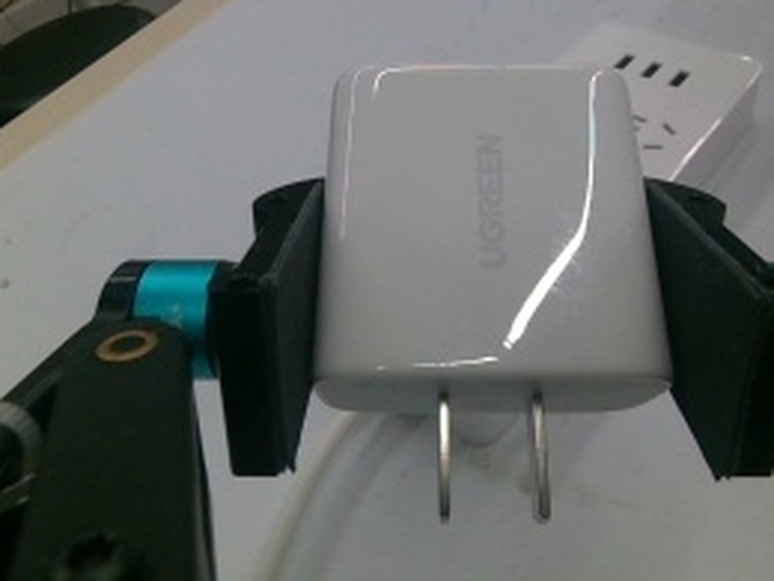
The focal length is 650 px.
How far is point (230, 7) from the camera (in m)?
0.49
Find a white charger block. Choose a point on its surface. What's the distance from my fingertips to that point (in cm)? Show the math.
Where the fingertips would meet: pixel (478, 266), depth ≈ 11.4 cm
White charger block: pixel (489, 308), depth ≈ 9.0 cm
Forward = object depth - fingertip depth = 9.0 - 11.4 = -2.4 cm
Right of the fingertips ≈ 0.0 cm
Down from the fingertips ≈ 0.4 cm
Total distance = √(forward² + right² + down²) = √((-2.4)² + 0.0² + 0.4²) = 2.4 cm
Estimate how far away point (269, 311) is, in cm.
7.5
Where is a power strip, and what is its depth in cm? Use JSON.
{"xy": [692, 81], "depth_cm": 29.4}
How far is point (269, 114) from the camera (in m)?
0.38
